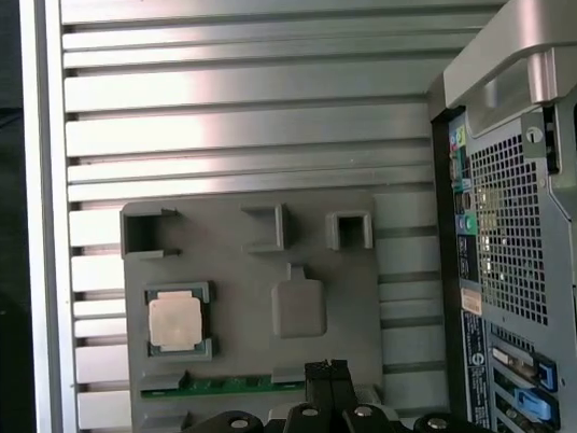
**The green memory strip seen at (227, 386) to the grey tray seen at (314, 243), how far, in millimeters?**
138

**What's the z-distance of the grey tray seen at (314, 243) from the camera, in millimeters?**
371

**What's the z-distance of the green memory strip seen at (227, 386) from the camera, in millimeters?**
353

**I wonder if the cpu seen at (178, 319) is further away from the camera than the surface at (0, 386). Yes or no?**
no

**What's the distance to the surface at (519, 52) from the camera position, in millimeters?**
218

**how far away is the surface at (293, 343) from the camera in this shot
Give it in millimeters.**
369

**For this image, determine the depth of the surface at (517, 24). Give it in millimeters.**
217

